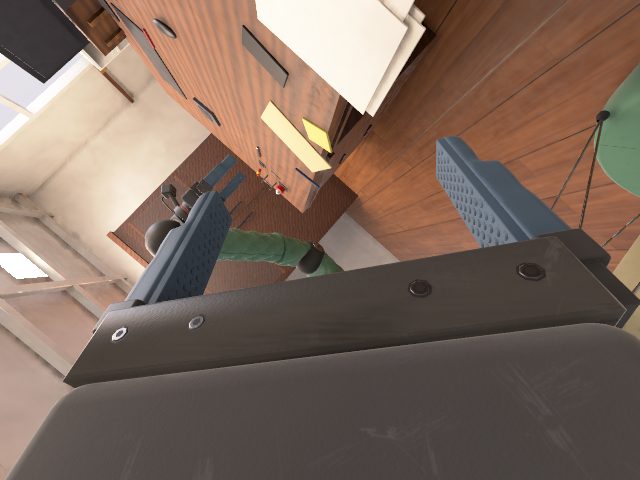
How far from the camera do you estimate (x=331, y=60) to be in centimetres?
55.3

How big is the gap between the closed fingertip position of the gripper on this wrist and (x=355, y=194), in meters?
3.480

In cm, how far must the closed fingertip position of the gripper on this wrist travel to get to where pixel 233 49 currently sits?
90.1

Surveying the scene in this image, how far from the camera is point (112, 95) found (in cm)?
408.1

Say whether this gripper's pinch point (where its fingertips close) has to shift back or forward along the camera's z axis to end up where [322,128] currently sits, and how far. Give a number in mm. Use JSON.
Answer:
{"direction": "forward", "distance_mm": 697}

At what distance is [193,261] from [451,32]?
1.494 m

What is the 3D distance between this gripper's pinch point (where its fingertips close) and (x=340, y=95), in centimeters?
58.3

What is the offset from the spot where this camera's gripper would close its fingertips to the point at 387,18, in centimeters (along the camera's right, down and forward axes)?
(9.0, -27.4, 24.8)

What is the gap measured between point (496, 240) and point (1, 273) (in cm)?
403.8

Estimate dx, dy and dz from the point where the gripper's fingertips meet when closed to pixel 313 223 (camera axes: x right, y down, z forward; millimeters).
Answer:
(-80, -168, 3320)

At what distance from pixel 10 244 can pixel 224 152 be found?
2457 mm

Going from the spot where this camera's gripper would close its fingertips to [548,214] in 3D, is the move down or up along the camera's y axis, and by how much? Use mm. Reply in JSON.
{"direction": "down", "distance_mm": 22}

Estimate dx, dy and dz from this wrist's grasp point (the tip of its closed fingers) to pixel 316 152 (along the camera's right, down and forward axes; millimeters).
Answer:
(-15, -279, 871)

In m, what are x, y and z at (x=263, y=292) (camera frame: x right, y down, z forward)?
(-0.013, 0.013, 0.069)

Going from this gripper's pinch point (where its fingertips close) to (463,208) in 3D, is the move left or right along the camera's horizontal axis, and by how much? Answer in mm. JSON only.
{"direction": "right", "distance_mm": 54}

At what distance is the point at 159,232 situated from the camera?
585mm

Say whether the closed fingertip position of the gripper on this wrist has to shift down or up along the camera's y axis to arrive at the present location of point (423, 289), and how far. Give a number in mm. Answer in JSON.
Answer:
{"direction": "down", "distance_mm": 39}

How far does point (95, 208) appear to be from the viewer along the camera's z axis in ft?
13.894

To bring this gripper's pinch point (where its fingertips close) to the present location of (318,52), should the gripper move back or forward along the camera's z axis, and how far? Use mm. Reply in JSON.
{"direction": "forward", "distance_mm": 411}

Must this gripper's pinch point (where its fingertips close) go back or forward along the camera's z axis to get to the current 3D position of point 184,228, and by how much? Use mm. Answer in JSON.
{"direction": "back", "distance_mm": 22}
